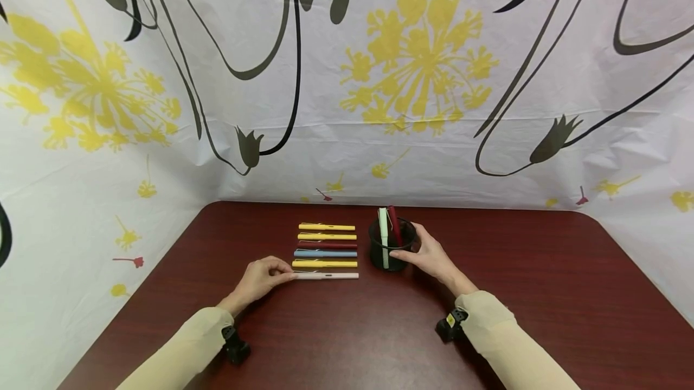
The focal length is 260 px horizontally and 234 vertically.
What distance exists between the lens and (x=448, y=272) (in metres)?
0.429

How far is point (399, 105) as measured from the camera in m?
0.457

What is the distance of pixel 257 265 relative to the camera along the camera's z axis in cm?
48.9

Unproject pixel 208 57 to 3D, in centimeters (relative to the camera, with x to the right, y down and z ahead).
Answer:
(-21.7, -25.0, 42.5)

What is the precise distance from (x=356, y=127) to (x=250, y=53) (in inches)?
8.70

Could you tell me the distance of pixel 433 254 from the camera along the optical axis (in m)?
0.452

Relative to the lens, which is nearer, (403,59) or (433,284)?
(403,59)

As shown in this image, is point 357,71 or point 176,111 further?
point 176,111

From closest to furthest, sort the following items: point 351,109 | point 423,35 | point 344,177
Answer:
point 423,35
point 351,109
point 344,177

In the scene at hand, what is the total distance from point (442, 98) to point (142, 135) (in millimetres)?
574

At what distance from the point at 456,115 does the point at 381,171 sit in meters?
0.188

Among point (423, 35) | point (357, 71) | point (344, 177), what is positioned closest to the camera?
point (423, 35)

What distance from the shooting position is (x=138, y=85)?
0.449 m

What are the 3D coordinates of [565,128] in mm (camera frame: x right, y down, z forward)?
(405, -132, 468)

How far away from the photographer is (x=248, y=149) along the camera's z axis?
54.6cm

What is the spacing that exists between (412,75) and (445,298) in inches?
17.33

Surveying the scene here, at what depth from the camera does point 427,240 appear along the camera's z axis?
472 mm

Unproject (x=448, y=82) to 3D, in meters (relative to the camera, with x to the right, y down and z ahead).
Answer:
(0.177, -0.206, 0.427)

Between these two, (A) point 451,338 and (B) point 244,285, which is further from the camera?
(B) point 244,285

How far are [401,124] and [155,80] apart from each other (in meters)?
0.464

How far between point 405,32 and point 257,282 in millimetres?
510

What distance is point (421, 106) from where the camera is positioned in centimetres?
45.8

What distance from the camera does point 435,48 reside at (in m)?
0.394
